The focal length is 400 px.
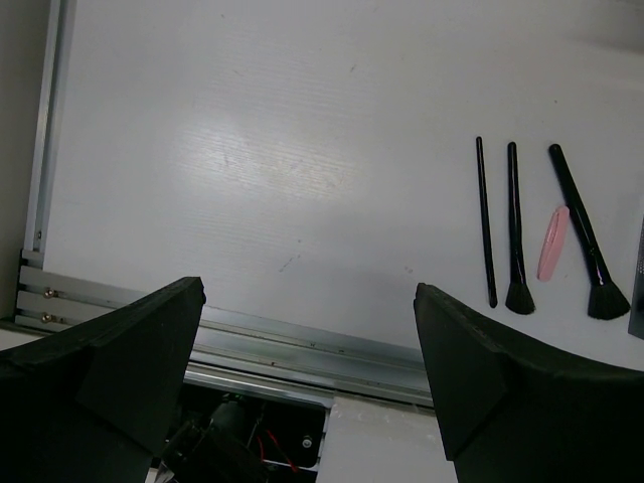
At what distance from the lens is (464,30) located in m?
0.389

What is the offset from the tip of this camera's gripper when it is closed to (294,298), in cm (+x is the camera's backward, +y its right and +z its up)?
(-27.3, -2.3, -4.0)

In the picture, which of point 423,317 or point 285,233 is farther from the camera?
point 285,233

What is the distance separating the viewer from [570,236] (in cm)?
40.5

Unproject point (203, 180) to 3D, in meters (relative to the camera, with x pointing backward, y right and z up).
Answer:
(-0.413, -0.124, 0.068)

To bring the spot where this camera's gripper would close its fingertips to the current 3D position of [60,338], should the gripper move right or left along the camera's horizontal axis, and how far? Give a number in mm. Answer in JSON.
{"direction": "left", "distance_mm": 52}

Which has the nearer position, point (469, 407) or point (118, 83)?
point (469, 407)

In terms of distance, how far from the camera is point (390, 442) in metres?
0.427

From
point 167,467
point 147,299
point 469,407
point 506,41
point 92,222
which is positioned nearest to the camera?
point 469,407

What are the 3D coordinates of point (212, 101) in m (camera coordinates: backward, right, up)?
(-0.404, -0.112, 0.148)

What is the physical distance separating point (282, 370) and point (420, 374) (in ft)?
0.505

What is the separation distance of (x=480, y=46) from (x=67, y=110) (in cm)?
42.9

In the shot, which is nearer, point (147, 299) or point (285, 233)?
point (147, 299)

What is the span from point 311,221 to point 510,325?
238mm

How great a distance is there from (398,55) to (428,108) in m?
0.060

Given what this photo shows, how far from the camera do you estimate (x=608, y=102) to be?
0.391m

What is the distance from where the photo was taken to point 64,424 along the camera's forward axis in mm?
72

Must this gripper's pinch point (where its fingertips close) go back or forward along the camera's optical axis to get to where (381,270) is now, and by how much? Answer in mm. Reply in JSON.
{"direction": "forward", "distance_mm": 266}

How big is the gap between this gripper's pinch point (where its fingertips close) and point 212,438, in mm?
227

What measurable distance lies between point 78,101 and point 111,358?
421mm

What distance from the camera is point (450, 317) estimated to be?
0.355ft

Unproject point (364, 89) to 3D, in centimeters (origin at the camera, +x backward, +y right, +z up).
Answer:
(-39.8, 4.3, 15.8)

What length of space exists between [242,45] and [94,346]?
15.29 inches

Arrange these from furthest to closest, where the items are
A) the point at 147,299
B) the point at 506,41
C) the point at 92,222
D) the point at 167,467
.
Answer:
the point at 92,222, the point at 506,41, the point at 167,467, the point at 147,299

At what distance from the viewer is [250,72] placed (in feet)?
1.312

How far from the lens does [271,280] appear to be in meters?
0.421

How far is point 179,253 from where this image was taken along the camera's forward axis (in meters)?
0.421
